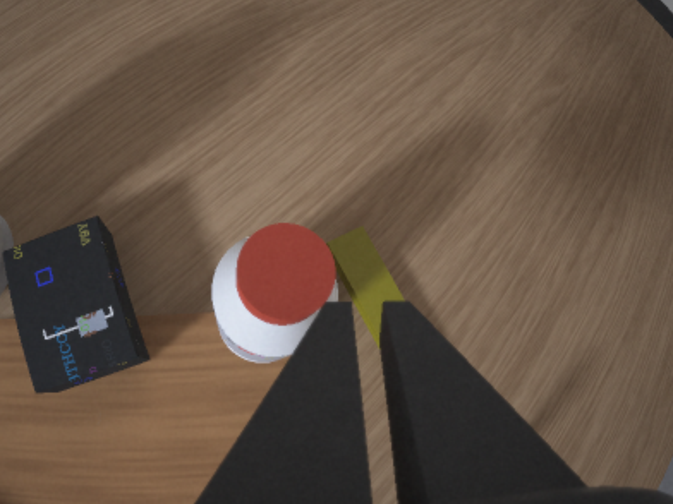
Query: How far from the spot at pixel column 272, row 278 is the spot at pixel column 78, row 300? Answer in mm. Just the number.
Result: 111
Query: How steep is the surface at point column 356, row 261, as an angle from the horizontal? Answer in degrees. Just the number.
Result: 0
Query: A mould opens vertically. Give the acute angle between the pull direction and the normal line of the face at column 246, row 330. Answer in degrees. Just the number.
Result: 63
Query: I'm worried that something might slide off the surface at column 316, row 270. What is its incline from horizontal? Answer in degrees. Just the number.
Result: 0
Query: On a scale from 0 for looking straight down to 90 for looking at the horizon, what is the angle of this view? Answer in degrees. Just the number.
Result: 22
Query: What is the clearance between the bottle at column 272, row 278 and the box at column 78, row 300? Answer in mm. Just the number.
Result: 39
